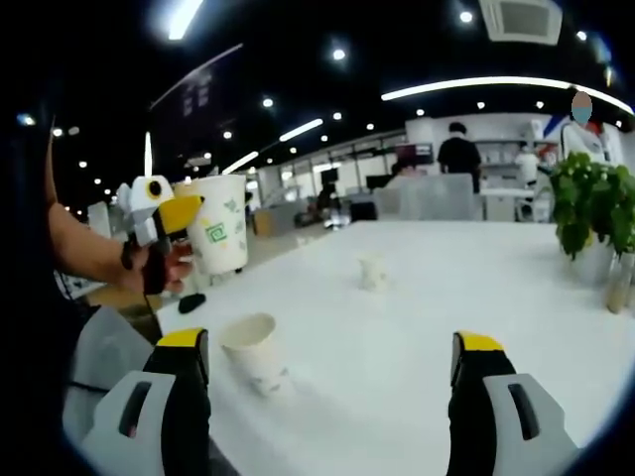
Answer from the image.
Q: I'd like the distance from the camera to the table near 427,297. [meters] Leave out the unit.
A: 0.391
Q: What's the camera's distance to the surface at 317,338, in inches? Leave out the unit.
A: 13.2
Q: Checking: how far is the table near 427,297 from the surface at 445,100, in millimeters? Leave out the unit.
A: 5317
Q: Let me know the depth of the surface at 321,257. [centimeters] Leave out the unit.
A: 77.1
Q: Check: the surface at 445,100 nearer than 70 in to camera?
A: no
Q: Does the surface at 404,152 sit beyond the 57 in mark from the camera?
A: yes
